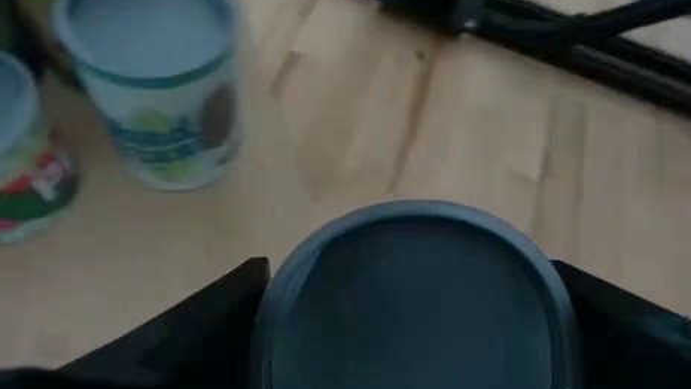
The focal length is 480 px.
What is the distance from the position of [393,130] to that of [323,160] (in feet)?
0.26

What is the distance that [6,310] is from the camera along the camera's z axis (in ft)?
0.68

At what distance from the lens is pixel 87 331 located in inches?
8.12

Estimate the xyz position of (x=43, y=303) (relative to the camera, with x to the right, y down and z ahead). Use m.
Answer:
(-0.128, 0.046, 0.209)

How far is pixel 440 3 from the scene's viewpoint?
1.734 feet

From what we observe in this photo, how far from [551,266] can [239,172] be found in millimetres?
189

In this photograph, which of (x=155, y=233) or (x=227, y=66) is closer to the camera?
(x=227, y=66)

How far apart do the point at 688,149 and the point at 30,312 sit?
24.19 inches

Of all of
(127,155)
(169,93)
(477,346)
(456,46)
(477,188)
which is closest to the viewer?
(477,346)

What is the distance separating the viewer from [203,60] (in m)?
0.18

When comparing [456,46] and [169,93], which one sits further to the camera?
[456,46]

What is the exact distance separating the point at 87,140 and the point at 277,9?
32.4 centimetres

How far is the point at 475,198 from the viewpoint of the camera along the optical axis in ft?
1.46

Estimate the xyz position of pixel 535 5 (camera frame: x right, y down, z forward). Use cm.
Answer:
(22.2, -22.1, 55.3)

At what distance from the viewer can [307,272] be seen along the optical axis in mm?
94

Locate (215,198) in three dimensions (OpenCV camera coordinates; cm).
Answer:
(-6.5, 0.2, 24.5)

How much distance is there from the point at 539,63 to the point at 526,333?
0.52 m

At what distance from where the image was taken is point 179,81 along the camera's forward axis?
0.584 feet

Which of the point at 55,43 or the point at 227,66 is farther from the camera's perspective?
the point at 55,43

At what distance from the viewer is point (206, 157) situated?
0.745 feet

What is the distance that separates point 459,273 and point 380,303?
0.02 m

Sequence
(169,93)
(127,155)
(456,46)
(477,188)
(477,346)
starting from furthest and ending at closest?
1. (456,46)
2. (477,188)
3. (127,155)
4. (169,93)
5. (477,346)

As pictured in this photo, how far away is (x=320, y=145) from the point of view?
0.45m
